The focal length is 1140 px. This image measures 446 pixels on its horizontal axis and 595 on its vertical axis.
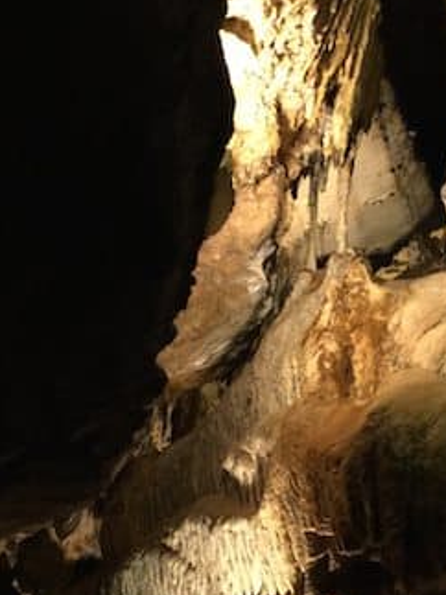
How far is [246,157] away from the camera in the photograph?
11613mm

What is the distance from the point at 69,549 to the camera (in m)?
10.7

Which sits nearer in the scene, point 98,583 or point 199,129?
point 199,129

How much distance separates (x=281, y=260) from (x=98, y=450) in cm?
818

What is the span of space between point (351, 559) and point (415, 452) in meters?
1.15

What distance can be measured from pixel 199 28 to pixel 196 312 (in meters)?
8.18

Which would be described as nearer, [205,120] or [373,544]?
[205,120]

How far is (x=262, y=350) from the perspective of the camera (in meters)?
10.7

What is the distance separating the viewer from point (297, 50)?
36.2ft

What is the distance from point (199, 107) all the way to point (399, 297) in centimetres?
619

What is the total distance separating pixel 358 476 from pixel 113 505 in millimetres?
3760

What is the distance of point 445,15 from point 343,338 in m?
5.40

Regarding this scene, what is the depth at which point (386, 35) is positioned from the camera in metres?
13.2

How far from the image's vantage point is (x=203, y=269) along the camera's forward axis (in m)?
11.6

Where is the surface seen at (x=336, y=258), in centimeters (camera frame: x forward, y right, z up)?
(1011, 101, 34)

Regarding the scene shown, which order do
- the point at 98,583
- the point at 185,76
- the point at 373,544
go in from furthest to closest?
the point at 98,583
the point at 373,544
the point at 185,76

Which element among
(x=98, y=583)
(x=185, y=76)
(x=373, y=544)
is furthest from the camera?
(x=98, y=583)

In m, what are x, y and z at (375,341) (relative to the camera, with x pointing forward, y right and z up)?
(9.41, 1.26, -0.37)

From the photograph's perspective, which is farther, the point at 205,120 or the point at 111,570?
the point at 111,570

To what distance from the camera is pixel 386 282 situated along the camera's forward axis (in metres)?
9.94

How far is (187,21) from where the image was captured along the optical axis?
11.0 ft

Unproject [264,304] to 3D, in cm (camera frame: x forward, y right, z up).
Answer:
(1164, 43, -8)

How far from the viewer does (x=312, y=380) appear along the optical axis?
9463 mm
